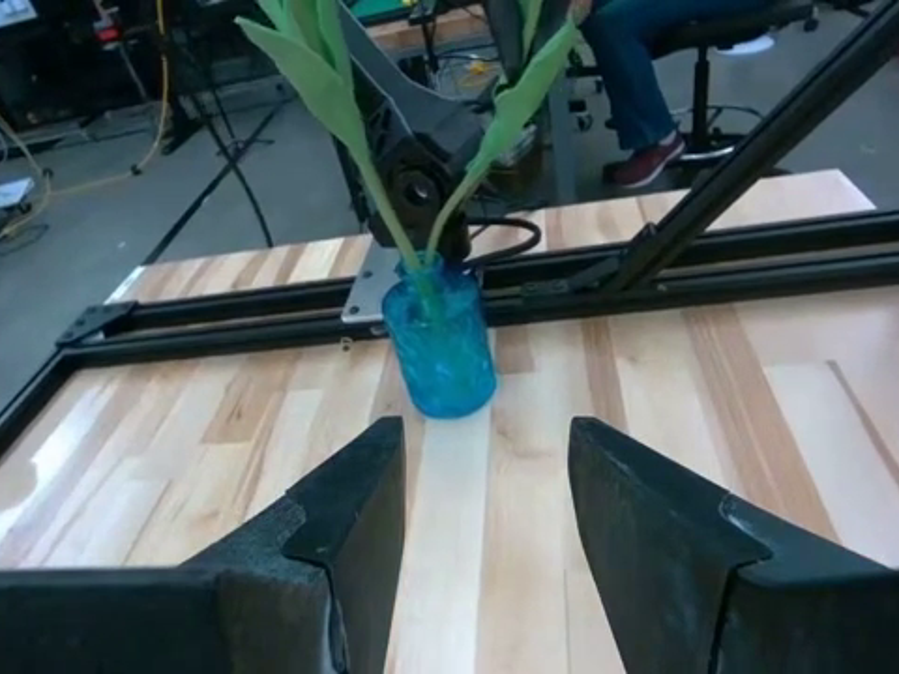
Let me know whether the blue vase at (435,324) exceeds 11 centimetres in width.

No.

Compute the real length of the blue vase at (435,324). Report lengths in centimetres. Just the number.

10.7

